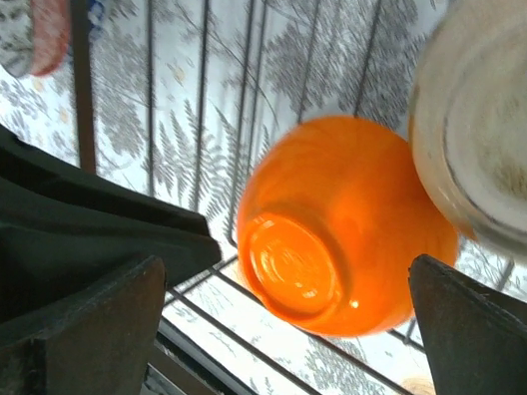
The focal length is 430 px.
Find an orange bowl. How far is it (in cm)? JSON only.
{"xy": [339, 216], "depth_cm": 17.4}
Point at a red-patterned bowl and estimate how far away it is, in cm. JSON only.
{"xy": [57, 22], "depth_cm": 26.7}
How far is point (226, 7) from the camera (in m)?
0.264
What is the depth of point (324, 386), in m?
0.324
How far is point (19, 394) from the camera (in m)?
0.069
